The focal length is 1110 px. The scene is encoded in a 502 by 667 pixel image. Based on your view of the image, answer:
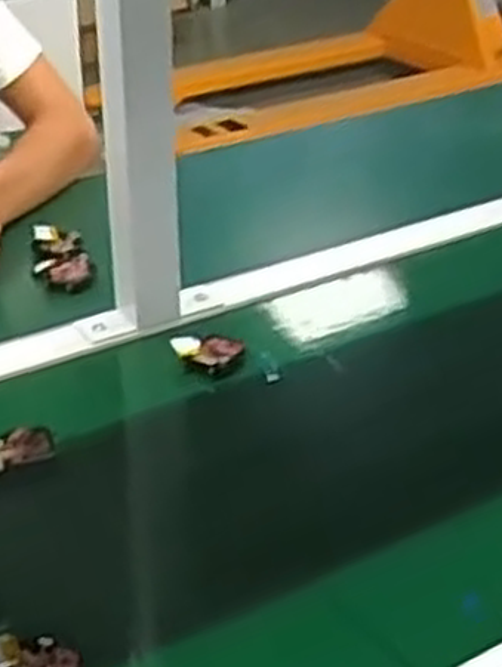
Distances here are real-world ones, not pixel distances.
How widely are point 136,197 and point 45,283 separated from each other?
0.15 metres

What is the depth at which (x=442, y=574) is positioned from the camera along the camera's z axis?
627 millimetres

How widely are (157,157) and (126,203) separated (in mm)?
43

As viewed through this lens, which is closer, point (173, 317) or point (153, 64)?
point (153, 64)

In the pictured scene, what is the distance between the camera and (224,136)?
2.68 metres

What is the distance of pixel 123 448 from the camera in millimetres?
968

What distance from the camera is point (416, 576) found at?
0.63 meters

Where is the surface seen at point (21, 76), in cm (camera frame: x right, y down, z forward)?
(-22.8, -25.6, 110.3)

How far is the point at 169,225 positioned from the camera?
823 mm

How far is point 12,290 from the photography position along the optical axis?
3.039 ft

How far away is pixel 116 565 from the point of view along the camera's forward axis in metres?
1.01

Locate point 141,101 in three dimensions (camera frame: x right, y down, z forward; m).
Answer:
(-0.076, -0.161, 0.773)

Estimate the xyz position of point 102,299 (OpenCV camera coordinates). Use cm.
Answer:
(-12.0, -2.7, 89.5)

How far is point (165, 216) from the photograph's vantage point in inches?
32.24

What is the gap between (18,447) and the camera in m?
0.71

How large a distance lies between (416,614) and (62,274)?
44.4 cm

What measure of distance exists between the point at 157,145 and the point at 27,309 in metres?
0.20

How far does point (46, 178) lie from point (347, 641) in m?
0.59

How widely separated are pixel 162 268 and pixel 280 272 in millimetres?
96
